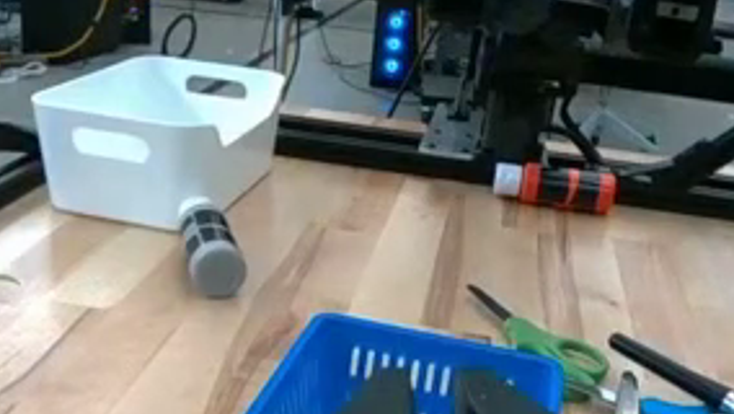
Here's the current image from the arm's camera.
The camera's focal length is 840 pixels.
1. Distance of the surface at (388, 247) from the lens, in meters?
0.611 m
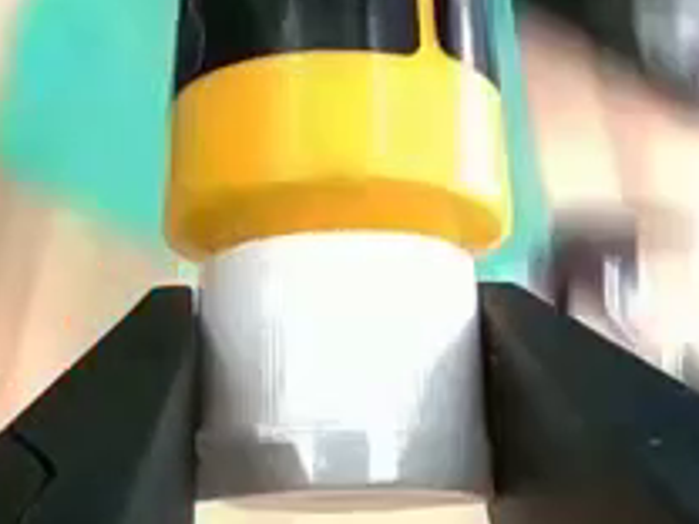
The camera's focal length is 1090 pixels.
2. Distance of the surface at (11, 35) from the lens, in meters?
0.394 m
